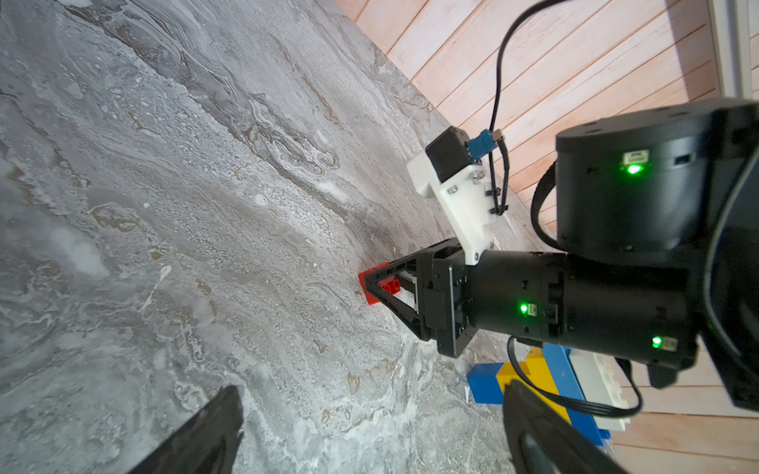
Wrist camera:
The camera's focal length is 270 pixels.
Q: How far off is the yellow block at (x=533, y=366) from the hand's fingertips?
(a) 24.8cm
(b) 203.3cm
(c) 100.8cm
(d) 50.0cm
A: (a) 24.8cm
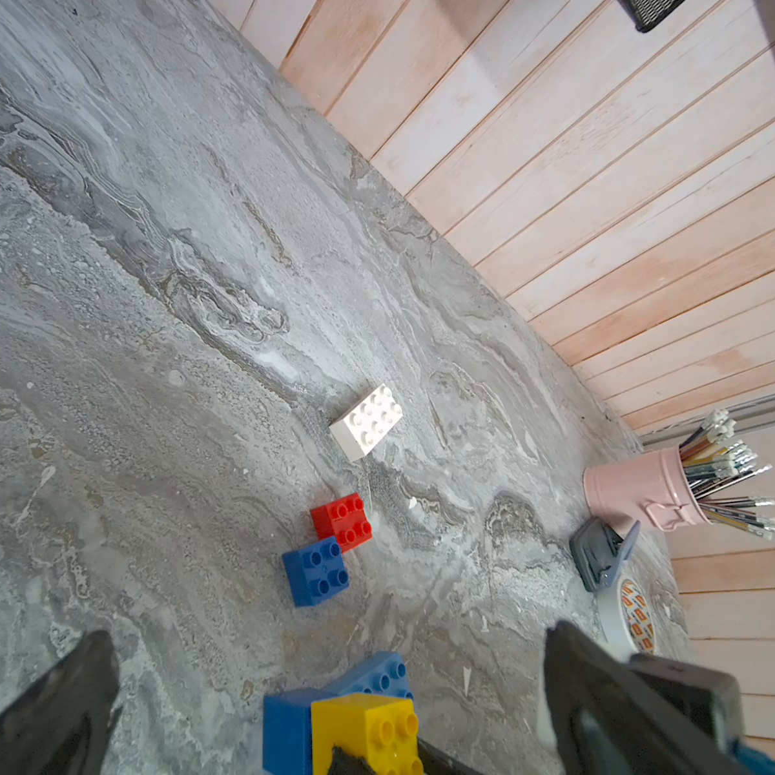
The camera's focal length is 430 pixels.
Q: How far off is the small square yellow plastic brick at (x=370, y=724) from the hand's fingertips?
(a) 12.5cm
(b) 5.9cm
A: (a) 12.5cm
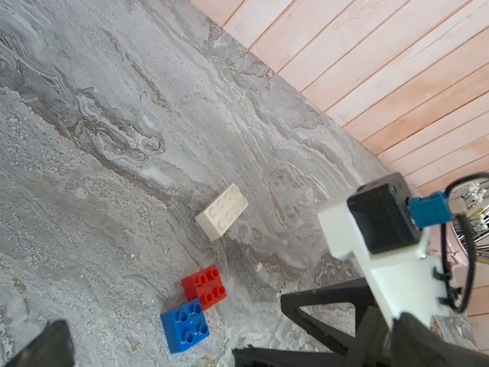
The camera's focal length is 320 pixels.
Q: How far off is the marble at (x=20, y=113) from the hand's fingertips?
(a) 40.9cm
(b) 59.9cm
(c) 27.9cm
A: (c) 27.9cm
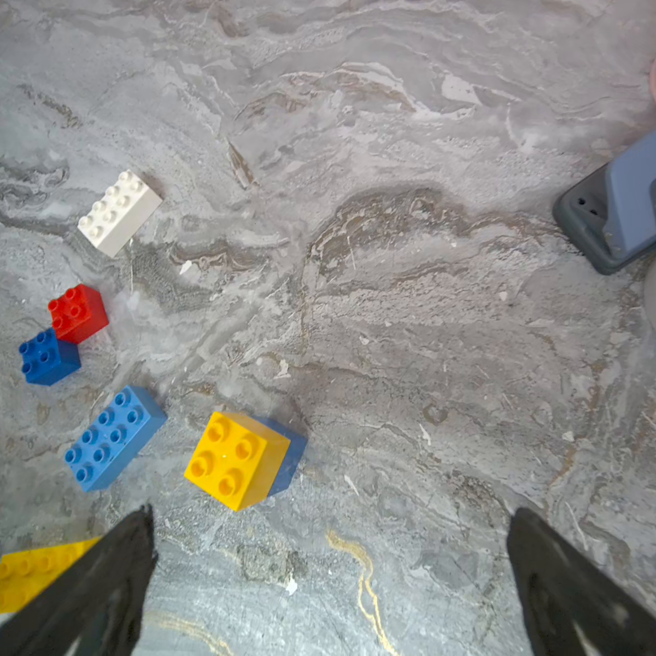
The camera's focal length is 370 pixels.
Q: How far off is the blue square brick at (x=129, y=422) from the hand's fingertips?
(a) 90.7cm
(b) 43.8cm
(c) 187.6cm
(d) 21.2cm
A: (d) 21.2cm
